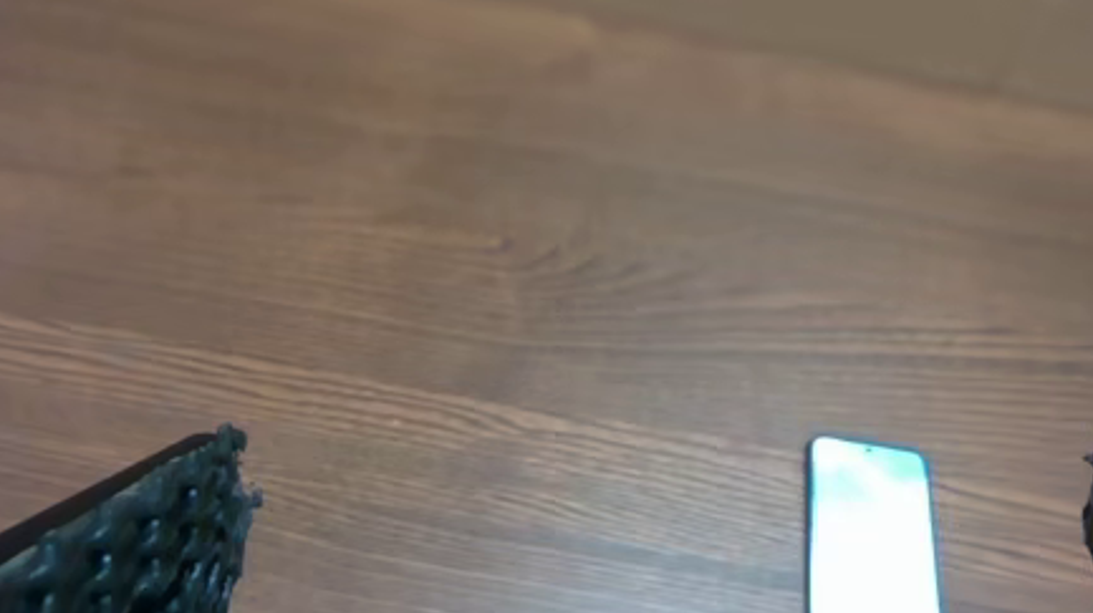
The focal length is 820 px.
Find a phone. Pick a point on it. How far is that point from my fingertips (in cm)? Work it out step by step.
Where the fingertips would meet: at (630, 481), depth ≈ 9.5 cm
Phone: at (874, 563), depth ≈ 47.4 cm
Ahead = object depth - fingertip depth = 47.4 - 9.5 = 37.9 cm
Right of the fingertips ≈ 13.8 cm
Down from the fingertips ≈ 18.3 cm
Straight-line distance = √(ahead² + right² + down²) = √(37.9² + 13.8² + 18.3²) = 44.3 cm
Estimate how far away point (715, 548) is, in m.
0.47
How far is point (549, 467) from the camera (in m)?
0.49
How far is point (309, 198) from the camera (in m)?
0.58
